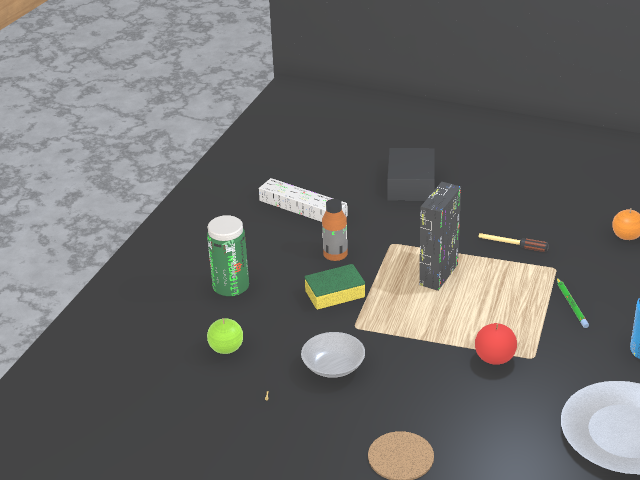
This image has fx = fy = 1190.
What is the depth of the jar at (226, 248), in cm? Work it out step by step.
Real size ≈ 15.0 cm
Endpoints: (223, 216), (232, 295)
Size in pixels = sqrt((232 - 223)^2 + (295 - 216)^2) = 80 px
Distance = focal length * real size / size in pixels = 1190 * 15.0 / 80 = 223.1 cm
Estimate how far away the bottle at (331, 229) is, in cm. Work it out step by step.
Real size ≈ 4.6 cm
Endpoints: (322, 230), (346, 229)
Size in pixels = sqrt((346 - 322)^2 + (230 - 229)^2) = 24 px
Distance = focal length * real size / size in pixels = 1190 * 4.6 / 24 = 228.1 cm
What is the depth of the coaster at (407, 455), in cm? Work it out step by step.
Real size ≈ 10.2 cm
Endpoints: (368, 455), (433, 455)
Size in pixels = 433 - 368 = 65 px
Distance = focal length * real size / size in pixels = 1190 * 10.2 / 65 = 186.7 cm
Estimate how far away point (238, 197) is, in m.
2.501
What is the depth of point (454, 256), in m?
2.253
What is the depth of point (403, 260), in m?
2.302
